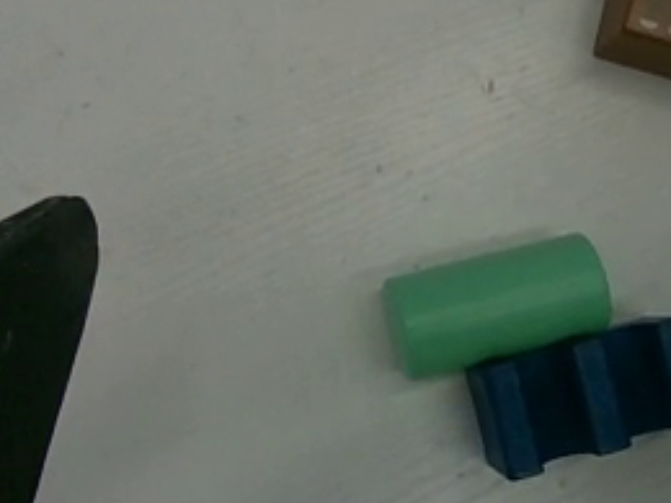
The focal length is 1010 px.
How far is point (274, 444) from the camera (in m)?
0.283
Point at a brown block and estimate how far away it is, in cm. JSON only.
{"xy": [669, 29], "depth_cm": 29.7}
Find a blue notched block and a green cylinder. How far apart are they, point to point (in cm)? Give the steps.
Blue notched block: pixel (584, 393), depth: about 27.1 cm
Green cylinder: pixel (532, 295), depth: about 27.6 cm
Difference in the image plane: about 2.9 cm
Depth difference = 27.6 - 27.1 = 0.5 cm
Distance = sqrt(difference in the image plane^2 + depth difference^2) = sqrt(2.9^2 + 0.5^2) = 2.9 cm
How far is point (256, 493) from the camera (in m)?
0.279
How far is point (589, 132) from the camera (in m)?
0.318
